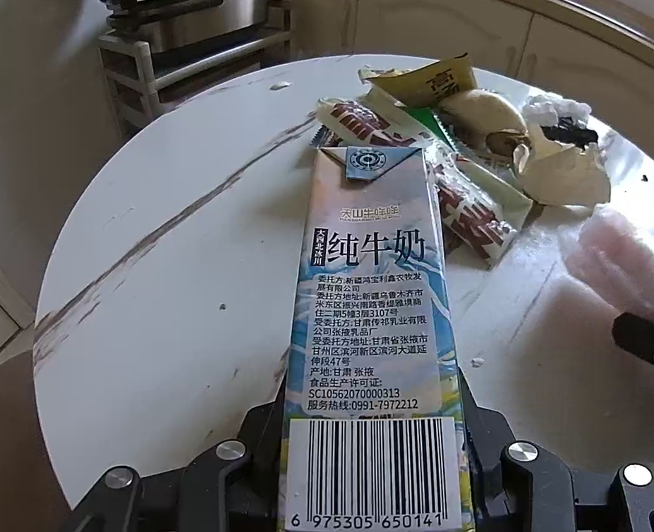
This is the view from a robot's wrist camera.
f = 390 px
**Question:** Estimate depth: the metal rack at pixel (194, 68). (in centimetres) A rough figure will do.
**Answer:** 91 centimetres

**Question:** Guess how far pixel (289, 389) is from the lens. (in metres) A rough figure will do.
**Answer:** 0.09 metres

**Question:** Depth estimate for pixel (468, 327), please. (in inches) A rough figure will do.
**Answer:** 8 inches

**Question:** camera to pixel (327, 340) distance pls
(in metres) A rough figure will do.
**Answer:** 0.10 metres

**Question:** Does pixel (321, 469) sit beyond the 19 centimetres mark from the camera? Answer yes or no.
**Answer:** no

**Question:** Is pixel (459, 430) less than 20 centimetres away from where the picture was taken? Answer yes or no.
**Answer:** yes

